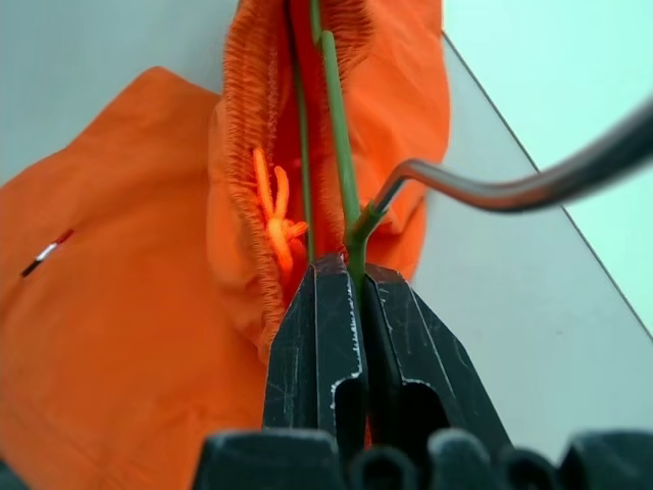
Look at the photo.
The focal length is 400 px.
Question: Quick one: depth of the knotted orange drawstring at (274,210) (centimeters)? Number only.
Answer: 13.8

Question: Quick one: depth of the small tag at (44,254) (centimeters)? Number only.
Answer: 23.1

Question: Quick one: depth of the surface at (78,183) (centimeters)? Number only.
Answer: 24.6

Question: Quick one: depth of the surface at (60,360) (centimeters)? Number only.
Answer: 21.7

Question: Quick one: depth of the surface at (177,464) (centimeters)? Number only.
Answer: 20.6

